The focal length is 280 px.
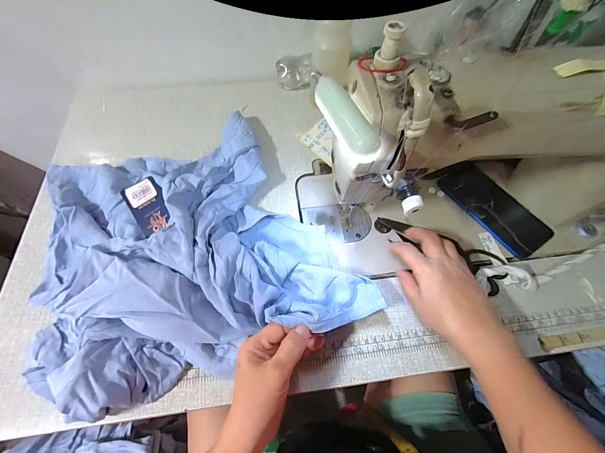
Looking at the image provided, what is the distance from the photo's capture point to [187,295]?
308mm

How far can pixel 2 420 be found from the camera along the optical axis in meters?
0.291

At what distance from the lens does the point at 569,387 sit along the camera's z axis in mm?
406

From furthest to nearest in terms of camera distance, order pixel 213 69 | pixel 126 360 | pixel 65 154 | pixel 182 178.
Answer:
pixel 213 69, pixel 65 154, pixel 182 178, pixel 126 360

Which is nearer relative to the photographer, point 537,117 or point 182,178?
point 537,117

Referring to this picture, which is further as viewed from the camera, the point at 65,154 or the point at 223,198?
the point at 65,154

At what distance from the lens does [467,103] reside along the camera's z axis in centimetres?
21.2

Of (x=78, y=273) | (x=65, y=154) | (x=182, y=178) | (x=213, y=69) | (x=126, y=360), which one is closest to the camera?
(x=126, y=360)

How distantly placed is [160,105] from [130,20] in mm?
128

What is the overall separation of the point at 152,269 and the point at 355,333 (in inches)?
9.59

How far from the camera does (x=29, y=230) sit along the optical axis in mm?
395

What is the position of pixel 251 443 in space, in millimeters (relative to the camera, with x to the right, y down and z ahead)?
(-43, 183, 236)

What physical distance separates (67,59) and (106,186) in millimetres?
268

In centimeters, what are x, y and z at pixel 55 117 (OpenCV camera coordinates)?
(-47.6, -21.0, 54.3)

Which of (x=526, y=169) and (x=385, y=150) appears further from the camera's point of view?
(x=526, y=169)

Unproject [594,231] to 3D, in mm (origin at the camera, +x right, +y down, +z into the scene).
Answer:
(421, 7, 404)

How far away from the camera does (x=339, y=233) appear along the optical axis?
398 millimetres

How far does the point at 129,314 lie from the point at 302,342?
7.08 inches

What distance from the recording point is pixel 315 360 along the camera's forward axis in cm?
31.7

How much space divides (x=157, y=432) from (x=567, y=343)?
61.9 centimetres

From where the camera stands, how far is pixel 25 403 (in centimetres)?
29.5

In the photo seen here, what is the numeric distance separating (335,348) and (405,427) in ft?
0.726

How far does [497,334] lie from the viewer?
267 millimetres
